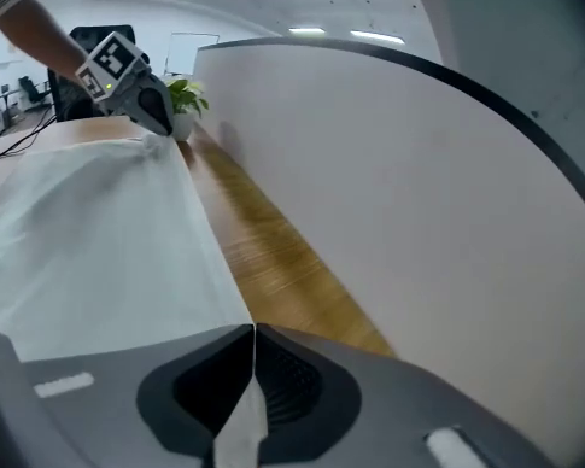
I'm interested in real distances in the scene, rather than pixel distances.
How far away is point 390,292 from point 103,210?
13.17 inches

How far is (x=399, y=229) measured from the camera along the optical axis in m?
0.17

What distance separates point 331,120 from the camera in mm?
194

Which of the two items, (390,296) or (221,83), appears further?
(221,83)

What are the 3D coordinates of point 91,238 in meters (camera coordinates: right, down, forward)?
(-0.200, 0.004, 0.115)

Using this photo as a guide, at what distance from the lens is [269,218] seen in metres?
0.27

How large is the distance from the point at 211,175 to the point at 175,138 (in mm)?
181

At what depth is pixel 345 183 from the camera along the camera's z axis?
7.97 inches

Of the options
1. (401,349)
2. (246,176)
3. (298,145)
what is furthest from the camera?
(246,176)

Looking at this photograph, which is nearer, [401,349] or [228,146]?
[401,349]

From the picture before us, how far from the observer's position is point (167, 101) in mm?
238

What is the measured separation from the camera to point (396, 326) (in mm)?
184

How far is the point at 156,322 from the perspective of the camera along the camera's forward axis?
0.366 feet

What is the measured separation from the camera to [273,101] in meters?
0.25

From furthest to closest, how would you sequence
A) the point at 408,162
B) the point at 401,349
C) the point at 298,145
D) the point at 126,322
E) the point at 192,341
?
the point at 298,145, the point at 401,349, the point at 408,162, the point at 126,322, the point at 192,341

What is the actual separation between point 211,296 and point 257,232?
11.2cm

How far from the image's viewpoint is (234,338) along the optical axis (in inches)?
3.13

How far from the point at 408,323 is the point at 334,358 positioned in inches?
6.19

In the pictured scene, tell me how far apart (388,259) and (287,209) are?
0.16m

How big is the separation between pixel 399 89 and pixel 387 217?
0.400 feet

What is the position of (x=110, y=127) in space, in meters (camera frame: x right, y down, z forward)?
(-0.447, -0.282, 0.280)

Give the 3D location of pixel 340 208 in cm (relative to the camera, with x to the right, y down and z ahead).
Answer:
(5.7, -3.0, 21.4)
